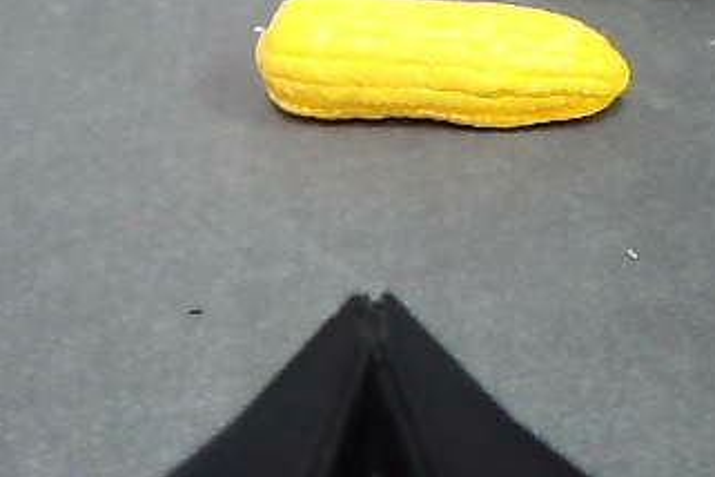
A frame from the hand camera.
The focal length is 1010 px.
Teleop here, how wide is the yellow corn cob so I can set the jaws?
43 millimetres.
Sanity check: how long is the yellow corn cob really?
135 millimetres.
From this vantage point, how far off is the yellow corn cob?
362 millimetres.
